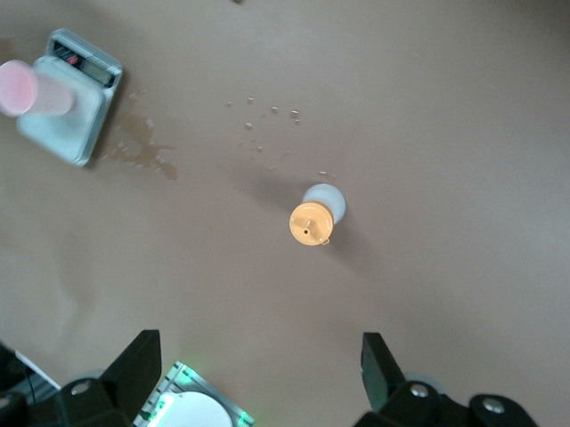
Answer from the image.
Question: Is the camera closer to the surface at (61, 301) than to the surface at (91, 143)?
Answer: Nope.

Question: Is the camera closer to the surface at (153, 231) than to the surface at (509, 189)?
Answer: Nope.

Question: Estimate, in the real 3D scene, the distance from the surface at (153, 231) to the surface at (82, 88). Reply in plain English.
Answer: Estimated: 27.7 centimetres.

